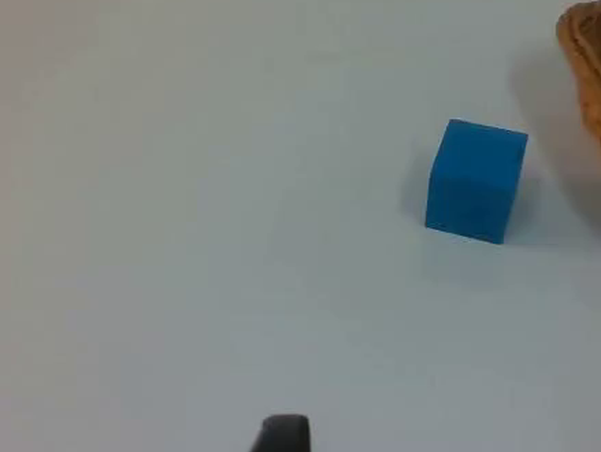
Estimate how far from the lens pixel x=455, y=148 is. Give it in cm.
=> 50.1 cm or so.
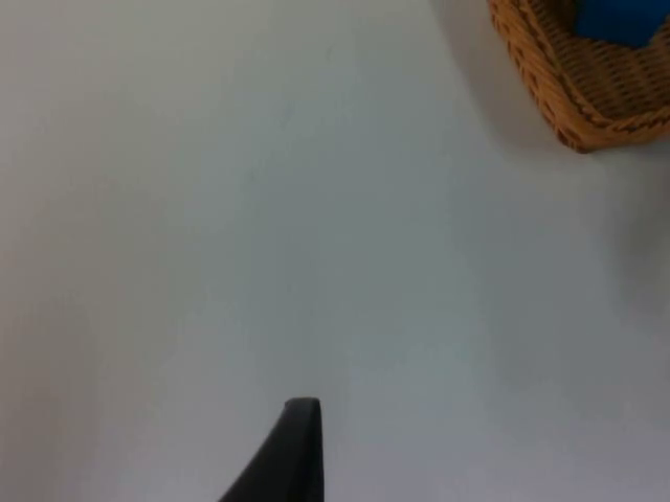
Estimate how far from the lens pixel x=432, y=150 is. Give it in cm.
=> 42.7 cm or so.
